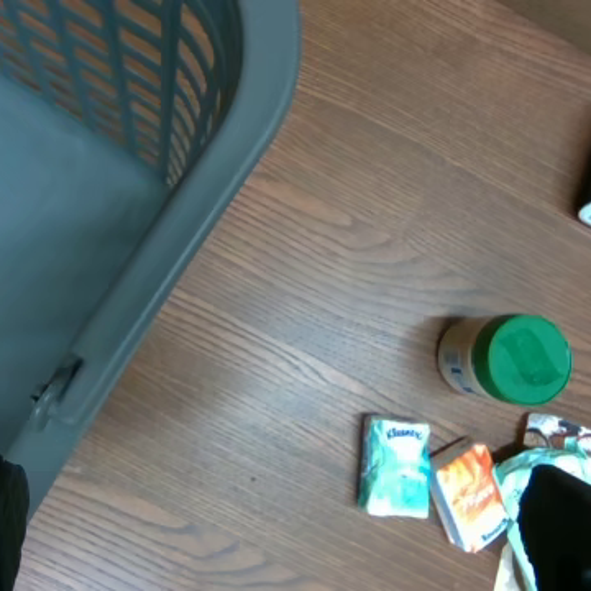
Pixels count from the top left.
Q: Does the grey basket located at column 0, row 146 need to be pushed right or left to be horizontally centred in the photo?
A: right
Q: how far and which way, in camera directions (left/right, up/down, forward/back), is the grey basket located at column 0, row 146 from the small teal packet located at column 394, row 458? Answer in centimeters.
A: 30.0 to the left, then 23.9 up, then 1.5 back
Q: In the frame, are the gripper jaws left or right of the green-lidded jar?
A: left
